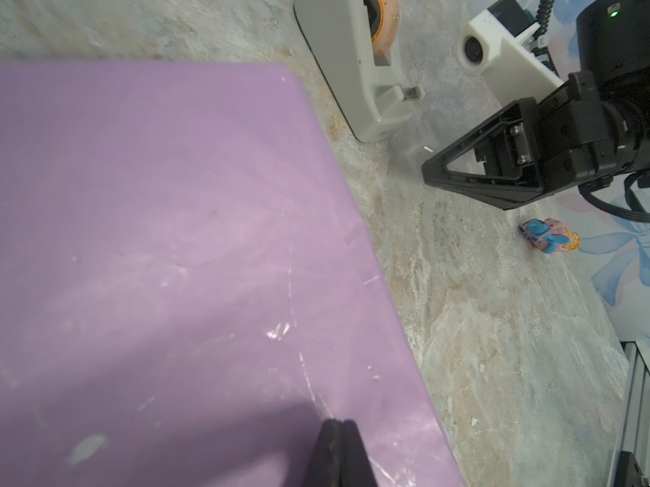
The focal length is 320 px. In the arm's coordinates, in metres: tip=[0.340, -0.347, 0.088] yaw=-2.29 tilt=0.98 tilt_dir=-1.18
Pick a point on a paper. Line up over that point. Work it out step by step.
Paper: pixel (112, 255)
Going straight down, the gripper lands at: (245, 418)
Error right in the image ≈ -0.063 m
Error up in the image ≈ 0.039 m
Image right, in the arm's axes = (cos(yaw), sin(yaw)) = (cos(-2.29), sin(-2.29)) = (-0.659, -0.752)
Image up, in the arm's axes = (-sin(yaw), cos(yaw)) = (0.752, -0.659)
Move = error right × image right + error up × image up = -0.063 × (-0.659, -0.752) + 0.039 × (0.752, -0.659) = (0.071, 0.022) m
Target = tip + move = (0.340, -0.347) + (0.071, 0.022) = (0.411, -0.325) m
Distance to move = √(0.071² + 0.022²) = 0.074 m
Lined up before the move (within 0.02 m)? 0.074 ≥ 0.02, so no
